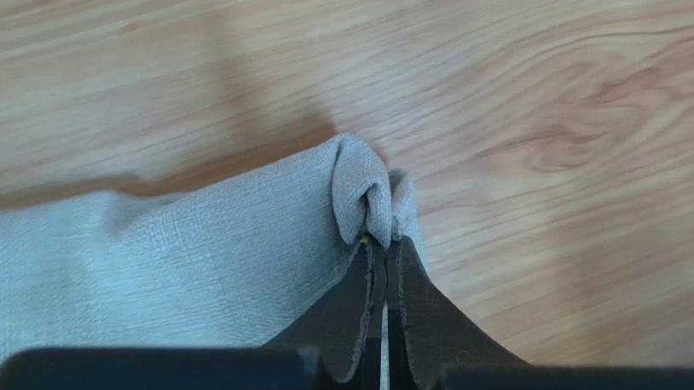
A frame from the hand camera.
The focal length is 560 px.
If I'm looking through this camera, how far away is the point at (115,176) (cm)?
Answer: 15.5 cm
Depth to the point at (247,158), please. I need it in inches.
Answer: 6.3 in
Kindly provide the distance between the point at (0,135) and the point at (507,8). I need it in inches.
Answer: 5.6 in
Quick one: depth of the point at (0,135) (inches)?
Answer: 5.8 in
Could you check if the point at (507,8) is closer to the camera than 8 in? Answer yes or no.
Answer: yes
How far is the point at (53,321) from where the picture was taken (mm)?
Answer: 158 mm
